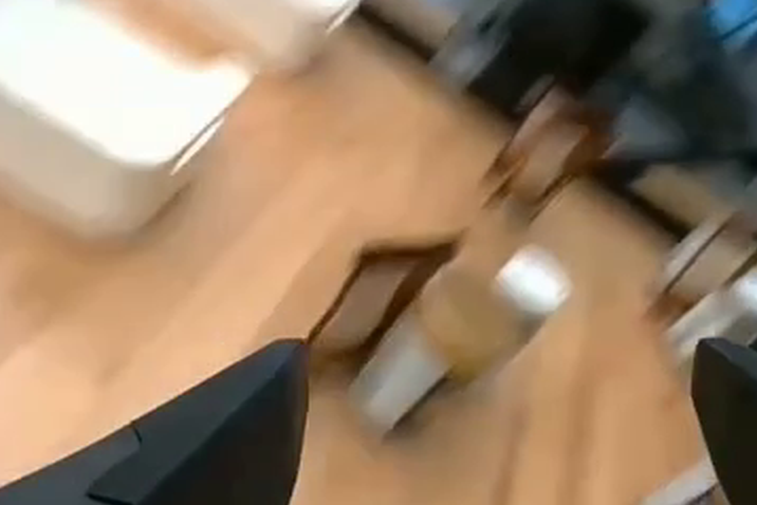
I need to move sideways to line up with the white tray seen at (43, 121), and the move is 8.5 inches to the left.
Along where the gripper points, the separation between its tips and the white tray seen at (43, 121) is 10.4 inches.
